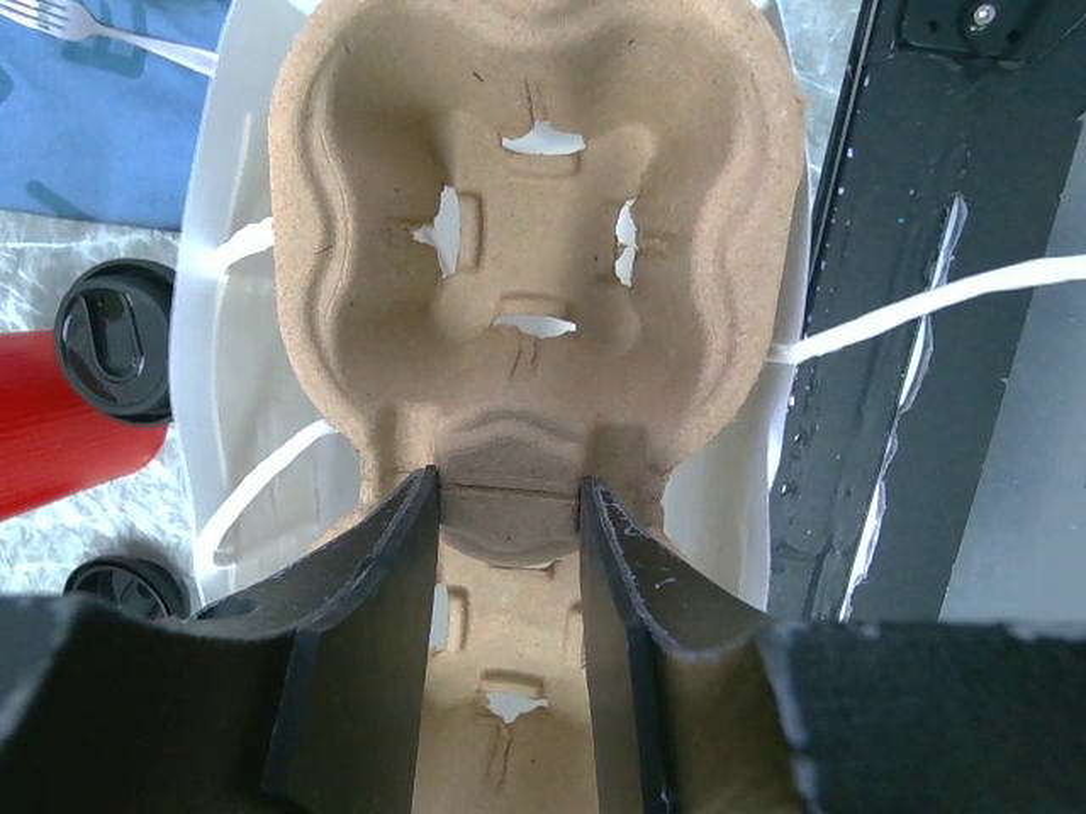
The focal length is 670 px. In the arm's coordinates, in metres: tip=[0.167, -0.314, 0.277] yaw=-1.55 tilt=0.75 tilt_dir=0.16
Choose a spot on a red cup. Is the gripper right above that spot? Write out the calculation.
Red cup: at (61, 448)
Going straight down, the gripper lands at: (514, 490)
Error right in the picture ≈ -0.289 m
Error up in the picture ≈ -0.037 m (measured in the arm's xy plane; from this camera angle, the point appears above the landing spot)
Picture right, in the arm's axes = (cos(yaw), sin(yaw)) = (cos(-1.55), sin(-1.55)) = (0.021, -1.000)
Picture up, in the arm's axes = (-sin(yaw), cos(yaw)) = (1.000, 0.021)
Move = error right * picture right + error up * picture up = -0.289 * (0.021, -1.000) + (-0.037) * (1.000, 0.021) = (-0.043, 0.288) m
Target = tip + move = (0.167, -0.314) + (-0.043, 0.288) = (0.124, -0.026) m
Distance to move = sqrt((-0.043)^2 + 0.288^2) = 0.291 m
Lined up (within 0.02 m)? 0.291 >= 0.02, so no
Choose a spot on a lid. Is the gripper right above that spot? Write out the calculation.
Lid: at (114, 312)
Going straight down, the gripper lands at: (514, 490)
Error right in the picture ≈ -0.233 m
Error up in the picture ≈ 0.039 m
Picture right, in the arm's axes = (cos(yaw), sin(yaw)) = (cos(-1.55), sin(-1.55)) = (0.021, -1.000)
Picture up, in the arm's axes = (-sin(yaw), cos(yaw)) = (1.000, 0.021)
Move = error right * picture right + error up * picture up = -0.233 * (0.021, -1.000) + 0.039 * (1.000, 0.021) = (0.034, 0.234) m
Target = tip + move = (0.167, -0.314) + (0.034, 0.234) = (0.201, -0.080) m
Distance to move = sqrt(0.034^2 + 0.234^2) = 0.236 m
Lined up (within 0.02 m)? 0.236 >= 0.02, so no
